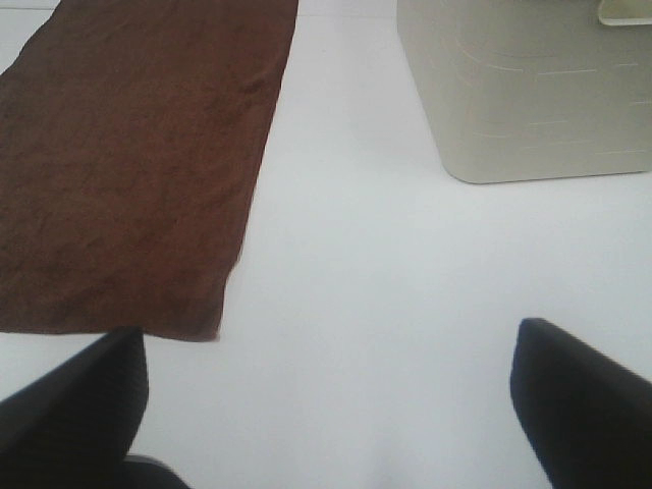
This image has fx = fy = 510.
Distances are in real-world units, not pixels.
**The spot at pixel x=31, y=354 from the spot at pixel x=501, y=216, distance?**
392 mm

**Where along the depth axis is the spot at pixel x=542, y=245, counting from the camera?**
433 mm

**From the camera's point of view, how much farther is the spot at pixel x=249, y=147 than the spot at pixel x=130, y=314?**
126 mm

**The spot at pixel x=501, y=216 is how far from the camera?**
454 mm

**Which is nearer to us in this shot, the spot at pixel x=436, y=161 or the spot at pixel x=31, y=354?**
the spot at pixel x=31, y=354

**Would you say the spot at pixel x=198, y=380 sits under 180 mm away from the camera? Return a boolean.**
false

